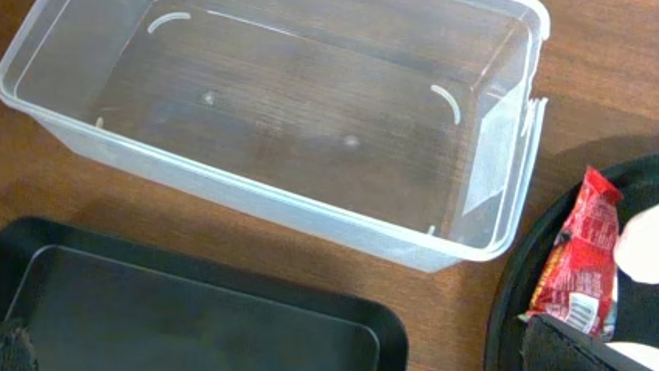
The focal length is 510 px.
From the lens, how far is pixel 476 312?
35.8cm

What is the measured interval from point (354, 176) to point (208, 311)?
5.69 inches

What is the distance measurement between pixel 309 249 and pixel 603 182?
0.21 metres

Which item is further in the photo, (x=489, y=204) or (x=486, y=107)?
(x=486, y=107)

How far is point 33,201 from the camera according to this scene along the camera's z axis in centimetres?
35.4

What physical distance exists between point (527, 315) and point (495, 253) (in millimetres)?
98

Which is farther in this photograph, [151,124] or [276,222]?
[151,124]

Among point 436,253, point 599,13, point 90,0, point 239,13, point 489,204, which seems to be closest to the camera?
point 436,253

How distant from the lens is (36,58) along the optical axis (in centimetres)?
30.6

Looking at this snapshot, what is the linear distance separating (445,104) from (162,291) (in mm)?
262

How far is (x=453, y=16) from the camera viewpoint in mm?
364

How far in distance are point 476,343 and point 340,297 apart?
4.04 inches

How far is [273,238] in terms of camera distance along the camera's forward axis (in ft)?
1.19

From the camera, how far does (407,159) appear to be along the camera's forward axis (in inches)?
15.60

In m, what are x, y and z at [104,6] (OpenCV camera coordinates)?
(-0.171, -0.135, 0.362)

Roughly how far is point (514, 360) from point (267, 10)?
32.1 centimetres

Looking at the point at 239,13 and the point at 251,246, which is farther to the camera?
the point at 239,13

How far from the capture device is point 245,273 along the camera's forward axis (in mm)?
331

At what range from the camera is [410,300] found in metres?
0.36

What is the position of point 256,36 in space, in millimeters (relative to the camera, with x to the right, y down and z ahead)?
(-63, -128, 425)

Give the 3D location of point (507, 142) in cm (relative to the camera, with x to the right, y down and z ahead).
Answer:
(11.0, -2.7, 32.3)

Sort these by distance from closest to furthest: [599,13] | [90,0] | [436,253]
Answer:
[436,253]
[90,0]
[599,13]

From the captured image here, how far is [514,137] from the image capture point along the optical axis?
12.41 inches
